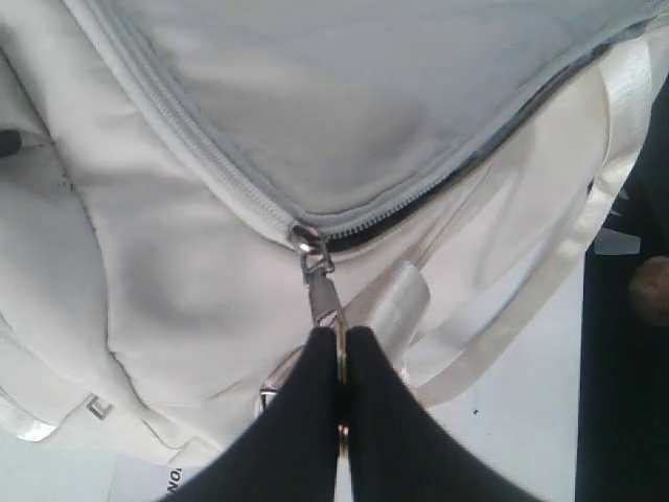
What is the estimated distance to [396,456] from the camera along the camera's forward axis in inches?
2.69

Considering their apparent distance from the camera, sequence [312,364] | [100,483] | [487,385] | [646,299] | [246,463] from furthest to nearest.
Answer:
[646,299] > [487,385] > [100,483] > [312,364] > [246,463]

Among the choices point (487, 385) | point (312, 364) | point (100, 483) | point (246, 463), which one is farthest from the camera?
point (487, 385)

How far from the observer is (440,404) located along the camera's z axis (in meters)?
0.341

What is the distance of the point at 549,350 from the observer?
0.377 meters

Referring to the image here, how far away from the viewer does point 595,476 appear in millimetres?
360

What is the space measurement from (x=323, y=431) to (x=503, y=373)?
32.0 centimetres

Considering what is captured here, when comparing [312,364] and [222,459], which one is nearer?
[222,459]

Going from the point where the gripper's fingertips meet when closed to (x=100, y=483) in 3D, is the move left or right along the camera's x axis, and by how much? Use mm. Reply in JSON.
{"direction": "left", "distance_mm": 125}

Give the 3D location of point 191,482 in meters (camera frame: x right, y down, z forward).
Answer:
(-0.017, 0.030, 0.062)

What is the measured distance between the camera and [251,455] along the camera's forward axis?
0.069m

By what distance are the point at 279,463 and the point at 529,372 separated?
34.4cm

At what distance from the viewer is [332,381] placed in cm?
9.2

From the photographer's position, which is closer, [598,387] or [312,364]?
[312,364]

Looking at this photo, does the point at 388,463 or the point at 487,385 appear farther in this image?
the point at 487,385

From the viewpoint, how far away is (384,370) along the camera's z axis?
94 mm

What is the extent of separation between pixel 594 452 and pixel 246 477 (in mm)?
381

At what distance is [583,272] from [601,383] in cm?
8.3

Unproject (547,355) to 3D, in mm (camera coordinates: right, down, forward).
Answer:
(155, 92, 376)

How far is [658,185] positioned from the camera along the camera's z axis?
0.510 metres

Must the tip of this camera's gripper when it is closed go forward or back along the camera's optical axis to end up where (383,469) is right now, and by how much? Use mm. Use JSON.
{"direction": "back", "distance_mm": 54}

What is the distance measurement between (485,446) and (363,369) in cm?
29.7

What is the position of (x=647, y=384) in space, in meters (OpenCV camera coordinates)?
(0.242, 0.120, 0.400)

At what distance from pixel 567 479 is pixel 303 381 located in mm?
339

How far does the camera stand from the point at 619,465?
371 mm

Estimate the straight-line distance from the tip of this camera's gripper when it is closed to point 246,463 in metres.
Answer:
0.054

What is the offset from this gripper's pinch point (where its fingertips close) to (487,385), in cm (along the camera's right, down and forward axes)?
(10.6, 7.8, 24.1)
